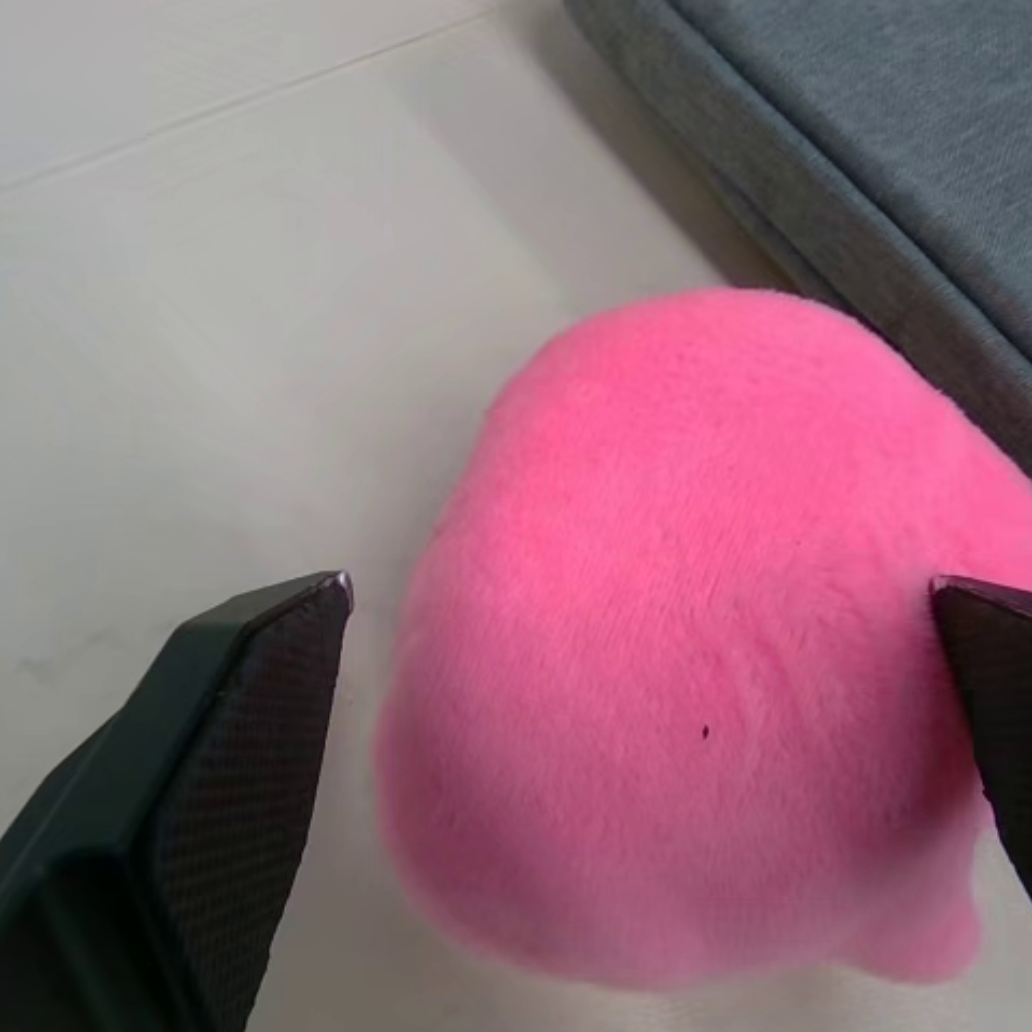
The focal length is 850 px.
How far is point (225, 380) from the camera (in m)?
0.166
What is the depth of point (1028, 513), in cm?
10.7
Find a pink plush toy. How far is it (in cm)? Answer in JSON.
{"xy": [677, 748], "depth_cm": 8.7}
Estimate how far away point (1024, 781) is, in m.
0.080
